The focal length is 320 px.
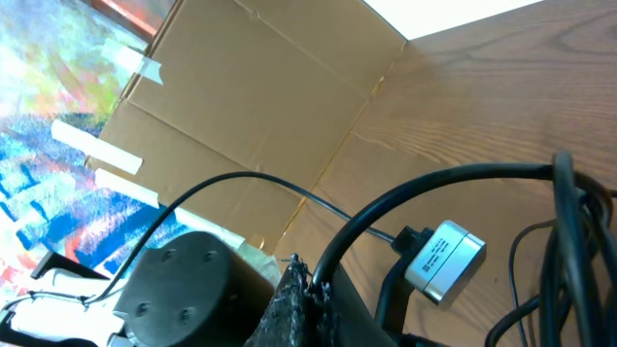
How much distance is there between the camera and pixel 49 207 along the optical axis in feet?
2.755

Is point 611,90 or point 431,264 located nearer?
point 431,264

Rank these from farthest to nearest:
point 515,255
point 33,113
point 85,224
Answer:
point 85,224 → point 33,113 → point 515,255

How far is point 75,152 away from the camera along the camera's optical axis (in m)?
0.828

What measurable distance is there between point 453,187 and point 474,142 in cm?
8.7

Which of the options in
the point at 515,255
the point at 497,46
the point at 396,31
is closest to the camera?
the point at 515,255

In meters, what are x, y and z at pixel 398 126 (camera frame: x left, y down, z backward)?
(-0.218, -0.113, -0.763)

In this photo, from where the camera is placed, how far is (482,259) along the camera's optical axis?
17.5 cm

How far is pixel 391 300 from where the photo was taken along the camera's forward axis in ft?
0.586

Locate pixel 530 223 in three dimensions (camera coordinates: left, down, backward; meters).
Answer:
(-0.274, 0.061, -0.390)

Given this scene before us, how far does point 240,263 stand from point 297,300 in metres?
0.093

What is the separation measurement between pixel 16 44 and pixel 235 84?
1.721 ft

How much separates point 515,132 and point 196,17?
0.783m

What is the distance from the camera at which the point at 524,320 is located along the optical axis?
1.128ft

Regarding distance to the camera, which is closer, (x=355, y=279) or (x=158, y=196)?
(x=355, y=279)

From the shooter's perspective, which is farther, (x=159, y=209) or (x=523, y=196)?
(x=159, y=209)

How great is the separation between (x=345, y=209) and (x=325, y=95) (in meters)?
0.367

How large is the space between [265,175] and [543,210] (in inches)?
27.32

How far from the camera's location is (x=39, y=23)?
0.752m

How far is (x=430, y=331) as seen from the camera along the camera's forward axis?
42.7 cm

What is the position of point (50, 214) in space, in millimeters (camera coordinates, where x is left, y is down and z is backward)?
(705, 111, -844)

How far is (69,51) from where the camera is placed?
2.552 ft

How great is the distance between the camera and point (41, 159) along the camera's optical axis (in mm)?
812
